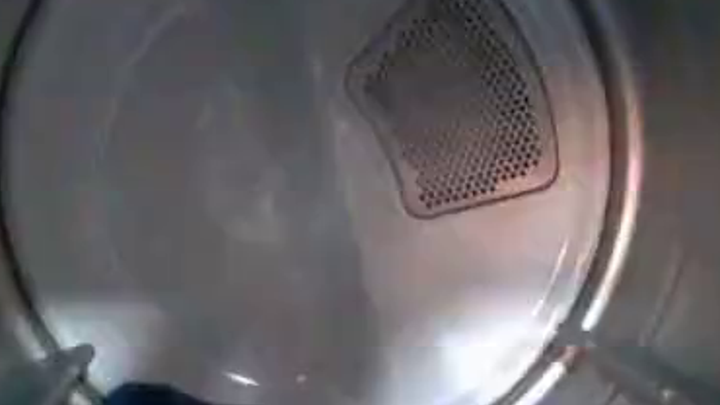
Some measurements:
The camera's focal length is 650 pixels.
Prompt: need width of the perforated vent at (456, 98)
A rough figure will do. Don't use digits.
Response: Thirteen millimetres.

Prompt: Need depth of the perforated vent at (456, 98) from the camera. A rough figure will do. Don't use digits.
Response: Forty-nine millimetres.

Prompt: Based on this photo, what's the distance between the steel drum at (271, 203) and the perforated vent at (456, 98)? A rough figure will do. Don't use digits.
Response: Sixteen millimetres.

